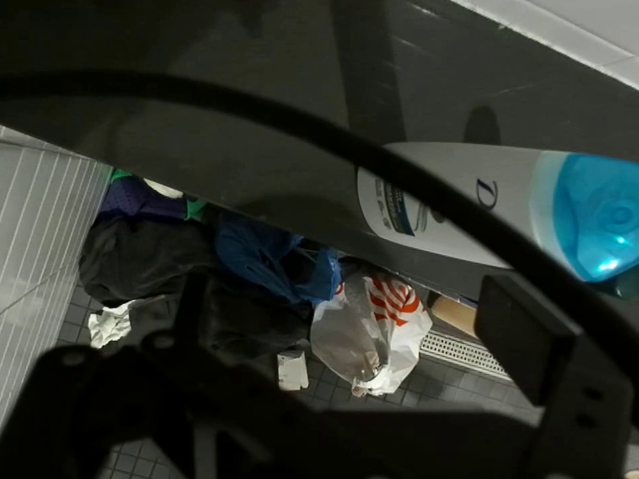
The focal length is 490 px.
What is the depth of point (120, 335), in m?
1.317
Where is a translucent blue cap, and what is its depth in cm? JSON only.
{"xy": [617, 199], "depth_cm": 17.9}
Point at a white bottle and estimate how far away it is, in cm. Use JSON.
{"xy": [591, 203], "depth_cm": 18.2}
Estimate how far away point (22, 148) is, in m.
0.540
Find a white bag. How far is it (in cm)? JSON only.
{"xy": [371, 326], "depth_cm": 117.5}
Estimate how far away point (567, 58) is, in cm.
39.3
